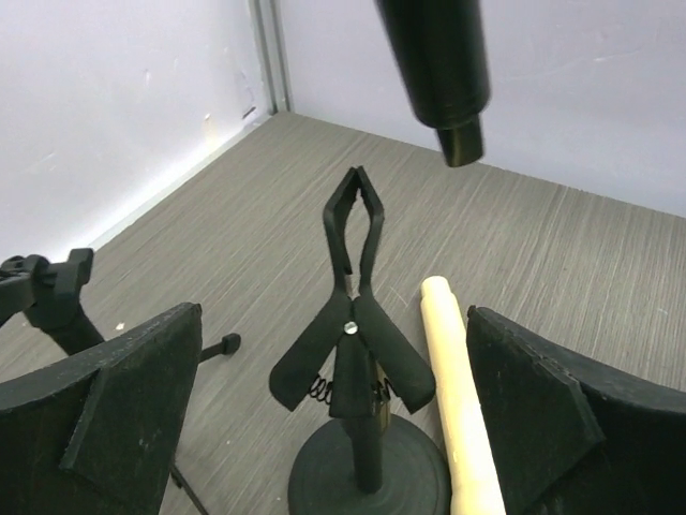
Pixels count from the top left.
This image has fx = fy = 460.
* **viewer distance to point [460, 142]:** 18.8cm
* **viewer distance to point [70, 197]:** 49.4cm
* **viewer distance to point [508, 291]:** 42.7cm
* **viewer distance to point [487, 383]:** 12.9cm
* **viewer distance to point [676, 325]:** 39.0cm
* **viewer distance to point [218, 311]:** 42.9cm
